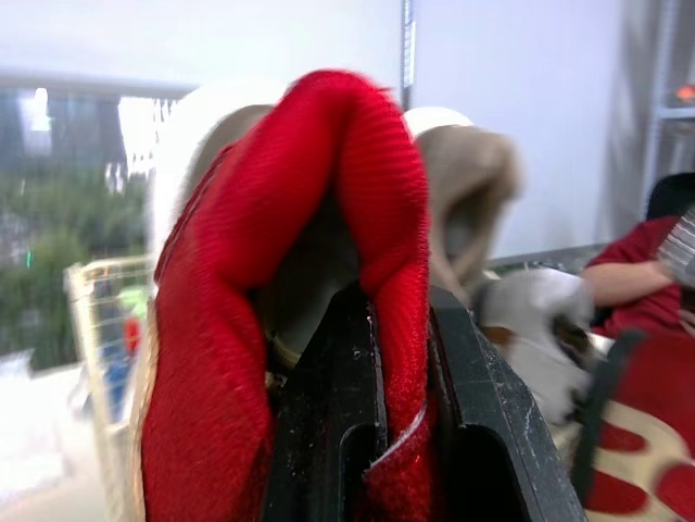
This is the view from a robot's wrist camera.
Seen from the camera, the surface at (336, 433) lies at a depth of 5.6 cm.
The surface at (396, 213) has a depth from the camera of 6.6 cm.
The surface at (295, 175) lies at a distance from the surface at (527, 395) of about 4.9 cm.
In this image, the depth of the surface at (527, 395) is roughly 6.4 cm.
